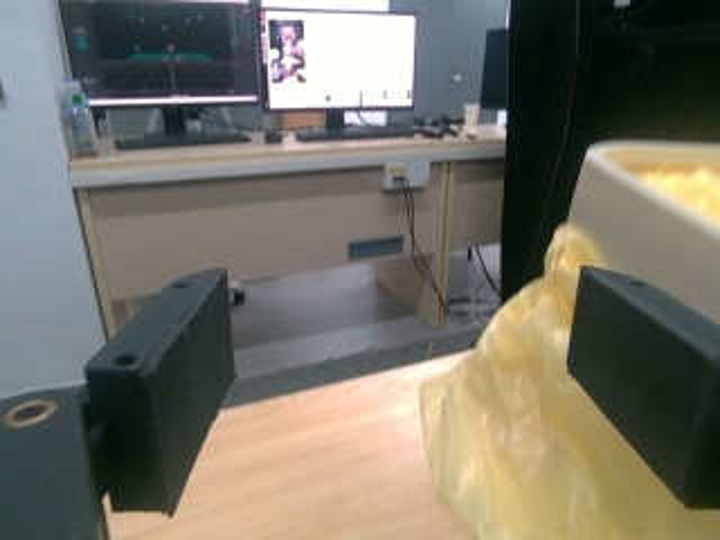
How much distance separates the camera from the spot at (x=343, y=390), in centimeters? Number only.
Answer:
57.6
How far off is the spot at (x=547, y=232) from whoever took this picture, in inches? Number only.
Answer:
60.9
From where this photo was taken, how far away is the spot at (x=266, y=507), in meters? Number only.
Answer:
0.416
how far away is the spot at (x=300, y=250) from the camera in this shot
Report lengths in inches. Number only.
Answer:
64.0
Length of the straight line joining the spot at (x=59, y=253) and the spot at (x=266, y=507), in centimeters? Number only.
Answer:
119.4
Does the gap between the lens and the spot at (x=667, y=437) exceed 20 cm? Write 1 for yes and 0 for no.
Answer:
0
